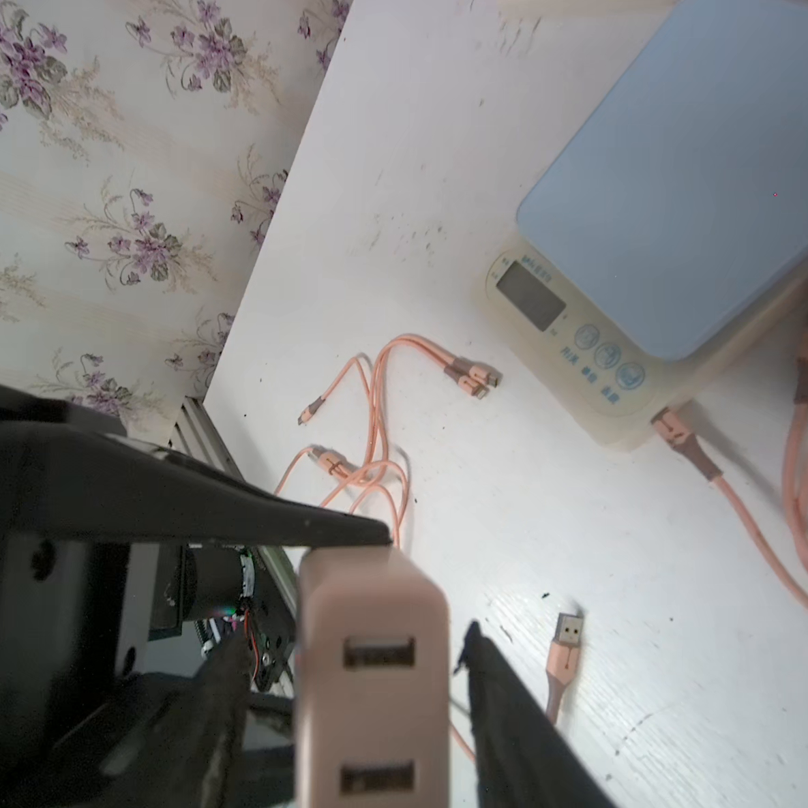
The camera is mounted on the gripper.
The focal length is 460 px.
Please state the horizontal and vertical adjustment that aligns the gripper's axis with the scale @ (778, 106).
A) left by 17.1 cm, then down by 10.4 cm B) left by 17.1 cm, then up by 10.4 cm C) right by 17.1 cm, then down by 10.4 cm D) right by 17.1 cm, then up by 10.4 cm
D)
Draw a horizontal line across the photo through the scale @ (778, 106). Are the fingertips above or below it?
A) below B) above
A)
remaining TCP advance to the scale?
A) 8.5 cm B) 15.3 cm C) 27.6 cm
B)
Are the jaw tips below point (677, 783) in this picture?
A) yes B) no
B)
